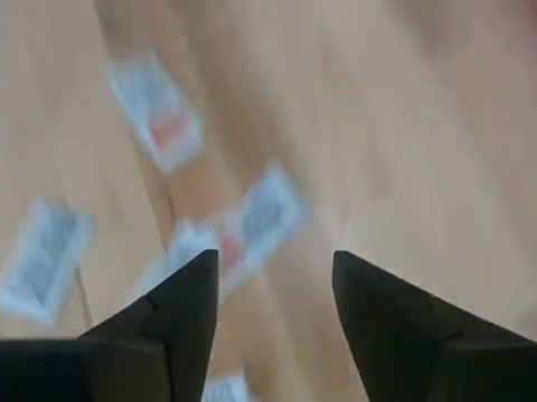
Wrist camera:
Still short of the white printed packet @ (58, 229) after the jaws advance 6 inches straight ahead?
no

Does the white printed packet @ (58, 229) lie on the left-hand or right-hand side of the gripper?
left

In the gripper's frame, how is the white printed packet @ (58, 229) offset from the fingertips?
4.2 inches left, 1.0 inches down and 3.0 inches forward

